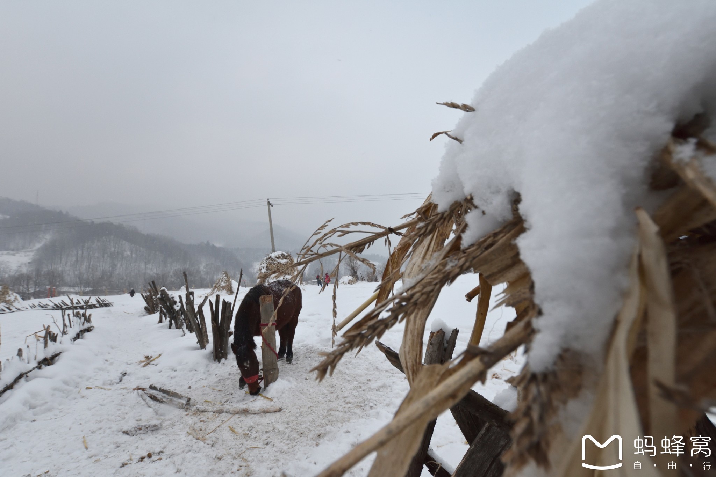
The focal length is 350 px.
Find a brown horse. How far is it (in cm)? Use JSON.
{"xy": [254, 328], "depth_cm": 425.6}
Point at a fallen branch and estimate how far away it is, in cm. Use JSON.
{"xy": [238, 410], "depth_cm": 358.5}
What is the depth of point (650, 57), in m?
0.983
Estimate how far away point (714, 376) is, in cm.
89.3
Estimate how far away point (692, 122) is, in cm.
97.4
